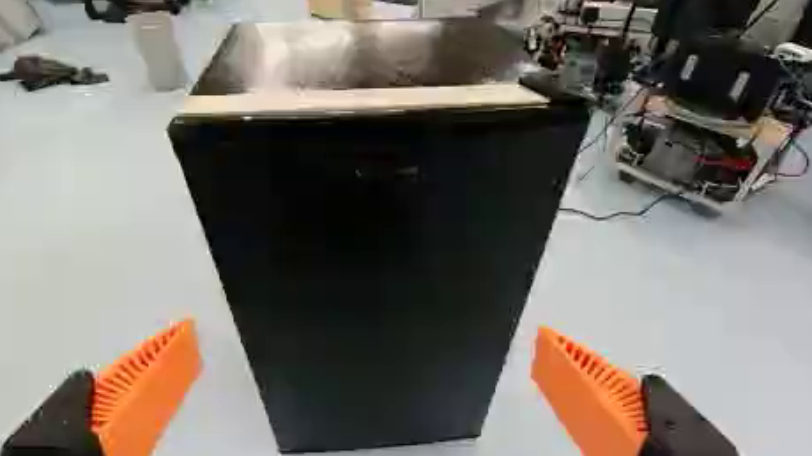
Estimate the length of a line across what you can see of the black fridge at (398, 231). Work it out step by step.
True span ≈ 45.7 cm
Edges: (208, 241), (552, 224)
Apparent span = √((552 - 208)² + (241 - 224)²) = 344 px
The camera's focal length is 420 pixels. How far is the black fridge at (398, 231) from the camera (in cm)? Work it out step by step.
Depth = focal length × true span / apparent span = 420 × 45.7 / 344 = 55.8 cm
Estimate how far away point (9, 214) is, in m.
1.649
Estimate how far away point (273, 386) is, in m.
0.772
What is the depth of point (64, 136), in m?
2.146
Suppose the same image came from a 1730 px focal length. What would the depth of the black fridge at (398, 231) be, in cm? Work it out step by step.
Depth = focal length × true span / apparent span = 1730 × 45.7 / 344 = 229.8 cm
